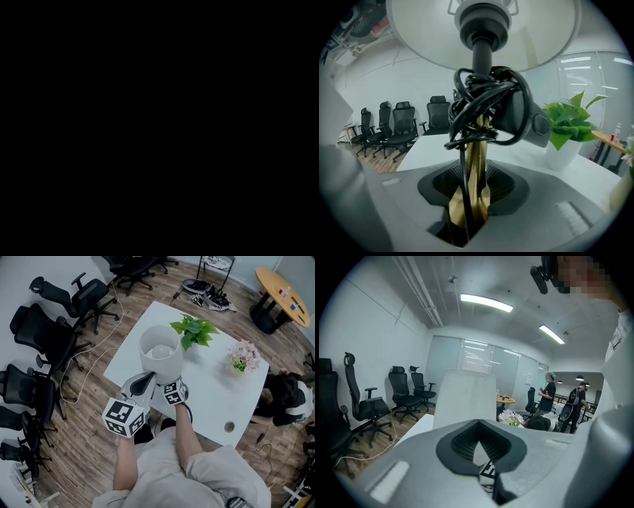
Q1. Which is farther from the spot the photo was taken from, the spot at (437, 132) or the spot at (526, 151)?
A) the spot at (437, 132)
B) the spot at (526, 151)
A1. A)

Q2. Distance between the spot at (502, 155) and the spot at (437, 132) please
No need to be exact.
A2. 4 ft

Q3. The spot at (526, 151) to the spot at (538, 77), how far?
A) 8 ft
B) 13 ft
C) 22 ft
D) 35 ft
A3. A)

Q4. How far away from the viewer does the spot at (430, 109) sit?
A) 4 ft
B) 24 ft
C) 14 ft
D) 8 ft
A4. A)

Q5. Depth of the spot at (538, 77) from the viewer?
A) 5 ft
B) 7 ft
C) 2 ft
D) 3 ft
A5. A)

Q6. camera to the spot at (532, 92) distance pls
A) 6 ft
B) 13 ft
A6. A)

